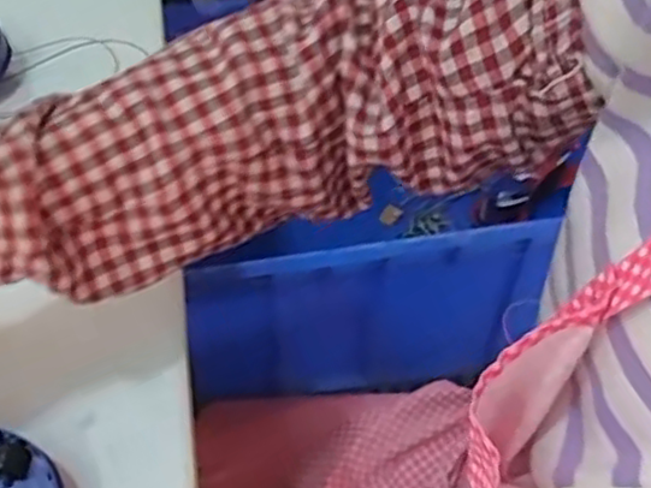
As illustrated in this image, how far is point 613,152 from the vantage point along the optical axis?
0.315 m

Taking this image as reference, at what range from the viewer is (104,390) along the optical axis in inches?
16.16

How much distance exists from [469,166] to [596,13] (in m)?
0.086

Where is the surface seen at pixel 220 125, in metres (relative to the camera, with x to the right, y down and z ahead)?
(-0.048, -0.052, 0.345)

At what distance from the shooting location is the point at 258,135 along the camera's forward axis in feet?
1.162

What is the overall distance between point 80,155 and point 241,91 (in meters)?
0.077

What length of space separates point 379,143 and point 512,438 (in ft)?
0.449

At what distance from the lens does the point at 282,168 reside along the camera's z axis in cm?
37.2

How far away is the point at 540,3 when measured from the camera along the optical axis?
0.308 metres

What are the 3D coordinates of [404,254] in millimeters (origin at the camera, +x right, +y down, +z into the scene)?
(66, 10, 668)

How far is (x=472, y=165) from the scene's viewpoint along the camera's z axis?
1.177ft

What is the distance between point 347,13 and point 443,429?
312 millimetres

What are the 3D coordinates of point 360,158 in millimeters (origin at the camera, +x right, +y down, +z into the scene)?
(15, -39, 358)

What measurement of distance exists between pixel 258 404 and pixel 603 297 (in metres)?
0.431

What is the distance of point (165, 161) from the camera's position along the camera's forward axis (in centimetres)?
34.0

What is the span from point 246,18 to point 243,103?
4.1 centimetres

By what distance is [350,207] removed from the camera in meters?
0.420

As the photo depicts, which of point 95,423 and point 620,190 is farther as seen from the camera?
point 95,423

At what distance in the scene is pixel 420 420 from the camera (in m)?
0.562

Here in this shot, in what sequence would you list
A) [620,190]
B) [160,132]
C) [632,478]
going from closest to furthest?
[632,478]
[620,190]
[160,132]

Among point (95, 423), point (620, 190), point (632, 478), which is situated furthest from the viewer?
point (95, 423)
